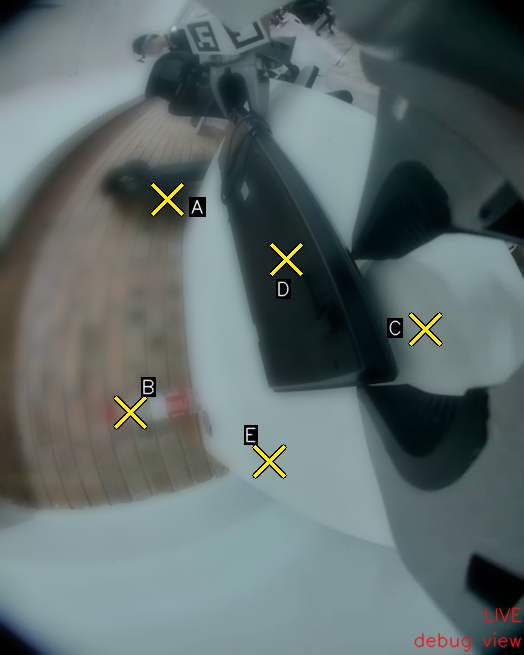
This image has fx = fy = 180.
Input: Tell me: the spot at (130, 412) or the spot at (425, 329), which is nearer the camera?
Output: spot at (425, 329)
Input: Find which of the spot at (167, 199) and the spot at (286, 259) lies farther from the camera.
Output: spot at (167, 199)
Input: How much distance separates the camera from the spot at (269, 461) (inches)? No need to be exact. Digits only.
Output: 8
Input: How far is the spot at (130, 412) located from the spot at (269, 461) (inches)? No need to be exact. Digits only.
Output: 13
